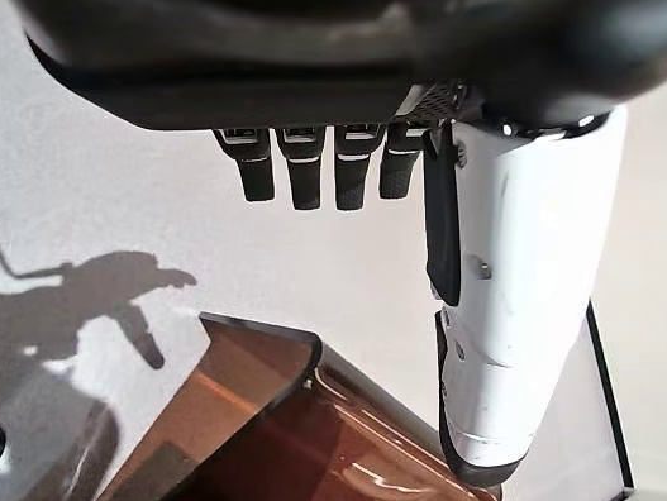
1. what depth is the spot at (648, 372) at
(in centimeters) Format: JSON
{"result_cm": 136.0}
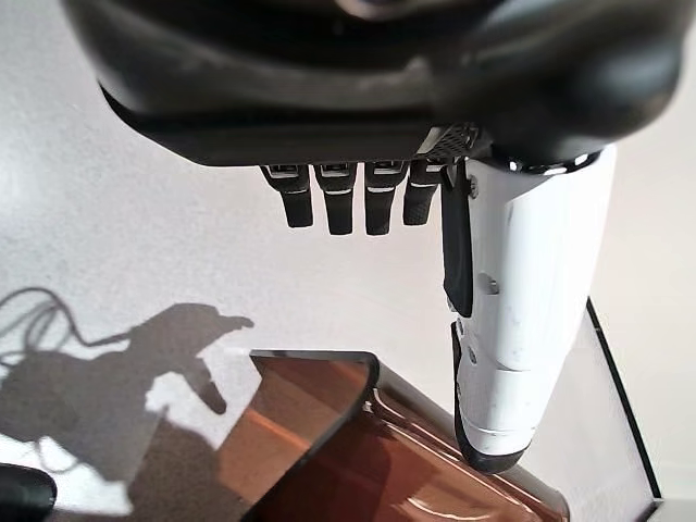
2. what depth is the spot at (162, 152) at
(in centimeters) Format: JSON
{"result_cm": 60.2}
